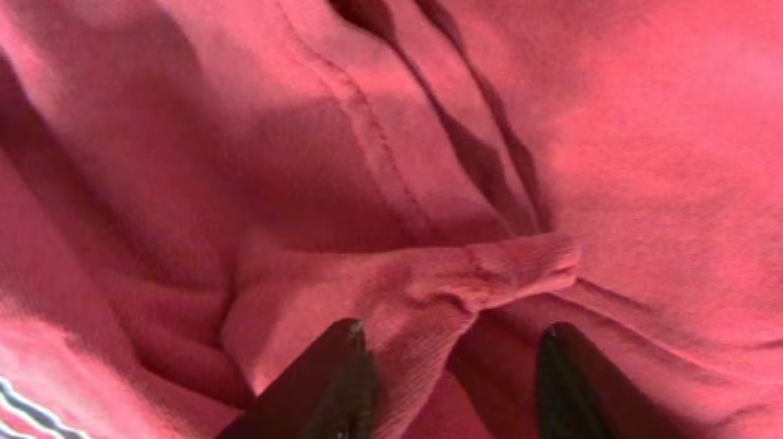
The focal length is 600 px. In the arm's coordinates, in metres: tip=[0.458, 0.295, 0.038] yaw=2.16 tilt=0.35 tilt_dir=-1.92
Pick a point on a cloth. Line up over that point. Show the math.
Cloth: pixel (475, 278)
Where the gripper would land: (489, 309)
Gap right in the image ≈ 0.000 m
Gap up in the image ≈ 0.012 m
Image right, in the arm's axes = (cos(yaw), sin(yaw)) = (cos(2.16), sin(2.16)) = (-0.556, 0.831)
Image up, in the arm's axes = (-sin(yaw), cos(yaw)) = (-0.831, -0.556)
Move = gap right × image right + gap up × image up = 0.000 × (-0.556, 0.831) + 0.012 × (-0.831, -0.556) = (-0.010, -0.007) m
Target = tip + move = (0.458, 0.295) + (-0.010, -0.007) = (0.448, 0.288) m
Distance to move = √((-0.010)² + (-0.007)²) = 0.012 m
Lined up before the move (within 0.02 m)? 0.012 < 0.02, so yes
